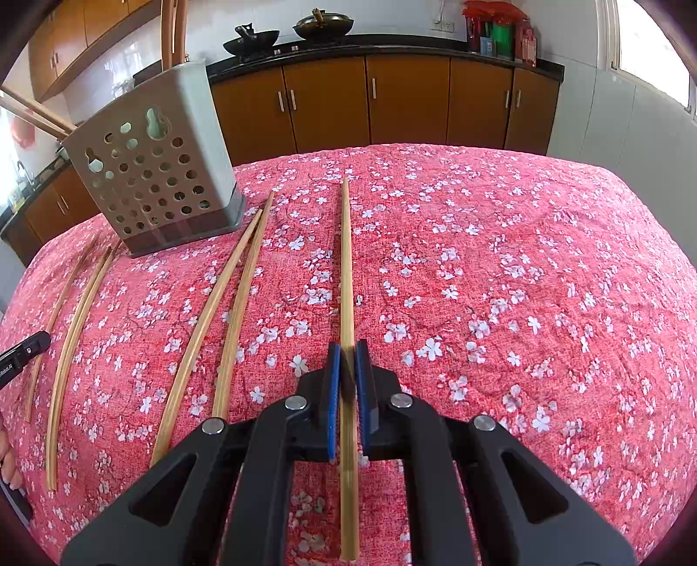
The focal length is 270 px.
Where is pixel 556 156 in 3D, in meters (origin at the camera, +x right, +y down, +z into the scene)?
(1.285, -0.780, 1.147)

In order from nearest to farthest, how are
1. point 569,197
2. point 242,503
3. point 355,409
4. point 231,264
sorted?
point 242,503, point 355,409, point 231,264, point 569,197

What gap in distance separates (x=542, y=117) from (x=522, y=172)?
4.883ft

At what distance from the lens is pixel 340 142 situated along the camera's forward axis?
1233 mm

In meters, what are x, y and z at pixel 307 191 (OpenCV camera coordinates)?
(-0.037, -0.083, 0.233)

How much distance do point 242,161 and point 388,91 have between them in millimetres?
825

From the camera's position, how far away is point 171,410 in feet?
0.349

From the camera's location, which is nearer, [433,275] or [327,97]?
[433,275]

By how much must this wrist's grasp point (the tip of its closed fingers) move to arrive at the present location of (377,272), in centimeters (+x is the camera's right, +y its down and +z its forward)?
(1.6, -4.3, 3.3)

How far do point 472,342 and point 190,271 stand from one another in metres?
0.193

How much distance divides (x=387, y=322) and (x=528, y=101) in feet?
5.439

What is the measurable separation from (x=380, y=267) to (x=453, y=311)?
5.2 centimetres

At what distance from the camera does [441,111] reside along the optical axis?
110.0 centimetres

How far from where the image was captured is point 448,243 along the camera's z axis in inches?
6.94

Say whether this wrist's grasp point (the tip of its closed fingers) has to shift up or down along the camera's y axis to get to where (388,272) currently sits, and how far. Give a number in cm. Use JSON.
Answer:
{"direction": "up", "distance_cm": 4.3}

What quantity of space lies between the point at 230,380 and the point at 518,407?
142 millimetres

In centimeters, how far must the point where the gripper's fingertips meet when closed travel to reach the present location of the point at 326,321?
2.4

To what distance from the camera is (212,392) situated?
4.64 inches

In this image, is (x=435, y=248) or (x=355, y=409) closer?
(x=355, y=409)

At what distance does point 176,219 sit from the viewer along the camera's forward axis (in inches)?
7.33

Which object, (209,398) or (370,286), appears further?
(370,286)

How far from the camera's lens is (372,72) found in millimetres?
948

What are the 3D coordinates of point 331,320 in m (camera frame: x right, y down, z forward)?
(-0.009, 0.020, 0.143)

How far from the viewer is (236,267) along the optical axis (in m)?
0.175

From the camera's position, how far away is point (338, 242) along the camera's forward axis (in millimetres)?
184

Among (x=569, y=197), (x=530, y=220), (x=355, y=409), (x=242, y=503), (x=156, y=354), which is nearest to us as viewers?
(x=242, y=503)

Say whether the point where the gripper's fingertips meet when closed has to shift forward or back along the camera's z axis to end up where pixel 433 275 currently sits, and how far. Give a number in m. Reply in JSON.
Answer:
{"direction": "forward", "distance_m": 0.029}
